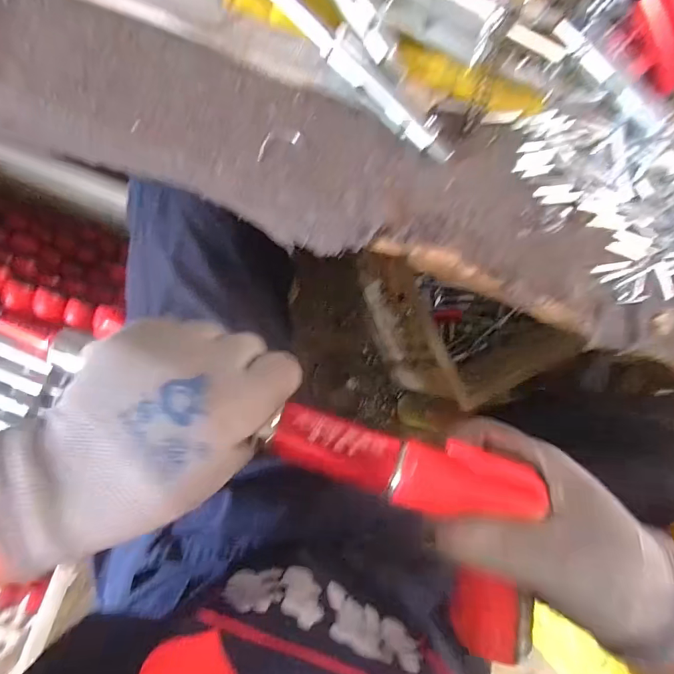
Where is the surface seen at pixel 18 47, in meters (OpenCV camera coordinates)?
(-0.185, -0.167, 0.231)

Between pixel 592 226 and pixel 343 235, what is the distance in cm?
17.9

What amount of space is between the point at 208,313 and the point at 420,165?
220mm

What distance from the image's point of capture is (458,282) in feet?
0.926

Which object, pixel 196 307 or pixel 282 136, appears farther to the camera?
pixel 196 307

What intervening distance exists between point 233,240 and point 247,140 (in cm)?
13.5

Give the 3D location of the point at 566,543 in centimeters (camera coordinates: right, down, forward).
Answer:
(10.2, 9.3, 17.8)

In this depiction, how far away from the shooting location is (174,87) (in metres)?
0.251

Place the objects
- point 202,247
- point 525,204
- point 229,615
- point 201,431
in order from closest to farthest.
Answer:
point 201,431 < point 229,615 < point 525,204 < point 202,247

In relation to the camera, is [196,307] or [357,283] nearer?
[196,307]

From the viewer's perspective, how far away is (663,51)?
0.288 m

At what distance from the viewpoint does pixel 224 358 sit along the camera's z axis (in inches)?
6.78

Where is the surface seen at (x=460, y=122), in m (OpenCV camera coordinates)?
(0.081, -0.143, 0.279)

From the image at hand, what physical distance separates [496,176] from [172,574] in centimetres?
38.3

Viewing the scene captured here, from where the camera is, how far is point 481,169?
0.927 ft

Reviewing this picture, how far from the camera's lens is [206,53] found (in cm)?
25.3

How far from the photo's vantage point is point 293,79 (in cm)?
26.1

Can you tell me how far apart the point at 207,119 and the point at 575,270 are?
26.7 cm

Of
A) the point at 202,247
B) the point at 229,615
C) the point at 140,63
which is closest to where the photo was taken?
the point at 229,615

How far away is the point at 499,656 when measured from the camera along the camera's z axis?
0.203 m

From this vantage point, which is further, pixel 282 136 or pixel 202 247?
pixel 202 247

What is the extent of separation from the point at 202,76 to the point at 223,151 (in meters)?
0.048

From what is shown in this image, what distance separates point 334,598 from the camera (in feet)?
0.771
